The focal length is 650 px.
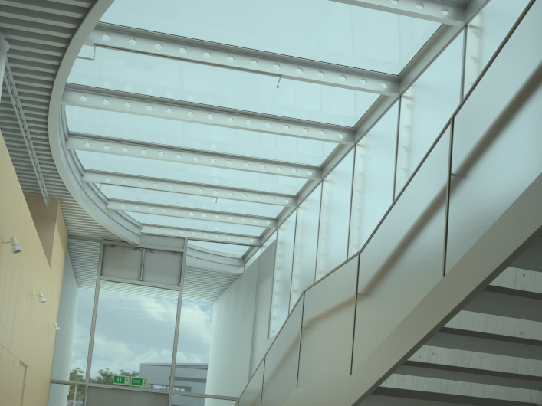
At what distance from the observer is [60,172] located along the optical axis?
11.9m

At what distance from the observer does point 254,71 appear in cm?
909

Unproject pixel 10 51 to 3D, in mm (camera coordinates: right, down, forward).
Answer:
(-2991, -1650, 8419)

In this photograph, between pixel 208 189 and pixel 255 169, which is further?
pixel 208 189

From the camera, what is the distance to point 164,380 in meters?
15.7

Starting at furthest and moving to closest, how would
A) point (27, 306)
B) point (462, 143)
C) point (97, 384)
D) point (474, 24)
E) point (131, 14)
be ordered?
point (97, 384) → point (27, 306) → point (131, 14) → point (474, 24) → point (462, 143)

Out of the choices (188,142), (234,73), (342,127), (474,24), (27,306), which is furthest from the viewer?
(188,142)

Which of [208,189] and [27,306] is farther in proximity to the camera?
[208,189]

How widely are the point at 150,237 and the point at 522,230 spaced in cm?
1436

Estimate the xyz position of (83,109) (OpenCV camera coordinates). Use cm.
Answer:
(-285, -134, 1090)

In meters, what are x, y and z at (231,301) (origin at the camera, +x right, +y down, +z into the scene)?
(-1.03, 2.47, 16.72)

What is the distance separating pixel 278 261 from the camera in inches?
597

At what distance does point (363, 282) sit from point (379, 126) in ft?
17.9

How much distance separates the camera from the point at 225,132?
1147 centimetres

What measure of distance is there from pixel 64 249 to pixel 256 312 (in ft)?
15.7

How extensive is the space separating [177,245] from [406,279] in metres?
13.1

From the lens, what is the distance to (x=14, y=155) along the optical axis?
11541 millimetres

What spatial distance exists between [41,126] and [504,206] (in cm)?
839

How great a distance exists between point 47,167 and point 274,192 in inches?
176

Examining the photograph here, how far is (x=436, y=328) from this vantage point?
3.69 m

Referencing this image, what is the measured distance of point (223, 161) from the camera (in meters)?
12.3

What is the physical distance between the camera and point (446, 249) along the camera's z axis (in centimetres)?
379

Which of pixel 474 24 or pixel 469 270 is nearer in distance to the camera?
pixel 469 270
